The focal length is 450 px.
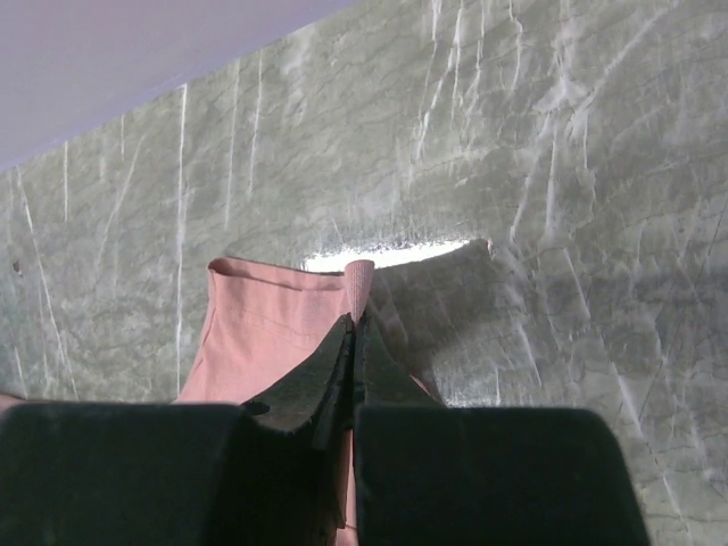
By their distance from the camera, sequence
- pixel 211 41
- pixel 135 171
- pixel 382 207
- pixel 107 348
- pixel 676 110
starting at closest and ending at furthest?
pixel 676 110 < pixel 382 207 < pixel 211 41 < pixel 135 171 < pixel 107 348

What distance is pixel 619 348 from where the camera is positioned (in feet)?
0.52

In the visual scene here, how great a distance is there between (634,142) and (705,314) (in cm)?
6.0

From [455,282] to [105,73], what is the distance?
0.741 feet

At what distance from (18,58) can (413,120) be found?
204 mm

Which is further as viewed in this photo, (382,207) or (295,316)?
(295,316)

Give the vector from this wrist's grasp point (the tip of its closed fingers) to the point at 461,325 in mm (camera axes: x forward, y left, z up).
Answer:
(39, -42, -5)

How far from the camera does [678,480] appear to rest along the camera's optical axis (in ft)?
0.50

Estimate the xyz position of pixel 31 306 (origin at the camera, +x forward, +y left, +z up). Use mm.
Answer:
(411, 317, -33)

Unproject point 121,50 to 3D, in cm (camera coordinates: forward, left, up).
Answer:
(22.5, 12.8, 11.2)

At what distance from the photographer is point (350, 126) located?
0.673 feet

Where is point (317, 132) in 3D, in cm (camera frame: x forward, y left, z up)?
(21.5, 2.6, 6.7)

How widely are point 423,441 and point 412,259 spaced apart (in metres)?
0.17

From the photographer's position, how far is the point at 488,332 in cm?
18.2

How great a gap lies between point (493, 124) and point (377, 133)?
52mm

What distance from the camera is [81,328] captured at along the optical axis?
36.4 centimetres

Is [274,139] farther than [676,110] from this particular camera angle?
Yes

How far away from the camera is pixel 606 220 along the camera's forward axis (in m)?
0.15

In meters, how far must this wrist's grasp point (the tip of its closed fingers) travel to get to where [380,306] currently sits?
0.06

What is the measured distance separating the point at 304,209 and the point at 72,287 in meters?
0.26

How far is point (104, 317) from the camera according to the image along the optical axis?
13.45 inches

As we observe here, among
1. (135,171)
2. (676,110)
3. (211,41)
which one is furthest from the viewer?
(135,171)

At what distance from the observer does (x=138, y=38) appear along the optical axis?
8.47 inches

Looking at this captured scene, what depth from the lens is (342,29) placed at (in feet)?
0.66

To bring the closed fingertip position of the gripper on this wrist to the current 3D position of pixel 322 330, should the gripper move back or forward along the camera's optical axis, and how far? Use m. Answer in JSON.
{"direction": "forward", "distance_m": 0.079}

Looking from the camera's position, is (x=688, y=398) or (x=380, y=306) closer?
(x=688, y=398)

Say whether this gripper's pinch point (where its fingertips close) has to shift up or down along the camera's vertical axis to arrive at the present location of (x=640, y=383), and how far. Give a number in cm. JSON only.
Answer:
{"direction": "down", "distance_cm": 2.1}
